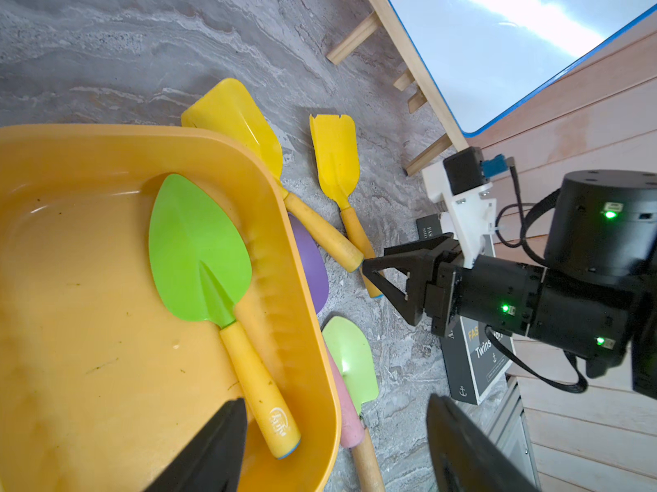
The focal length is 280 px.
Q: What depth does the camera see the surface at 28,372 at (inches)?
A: Close to 6 in.
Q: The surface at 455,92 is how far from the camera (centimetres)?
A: The camera is 33 cm from the surface at 455,92.
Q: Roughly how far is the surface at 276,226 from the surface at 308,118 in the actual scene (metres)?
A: About 0.16 m apart.
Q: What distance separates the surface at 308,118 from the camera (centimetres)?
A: Roughly 32 cm.
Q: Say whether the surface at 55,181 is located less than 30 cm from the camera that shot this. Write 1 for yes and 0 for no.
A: 1
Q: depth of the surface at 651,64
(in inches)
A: About 15 in from the camera.
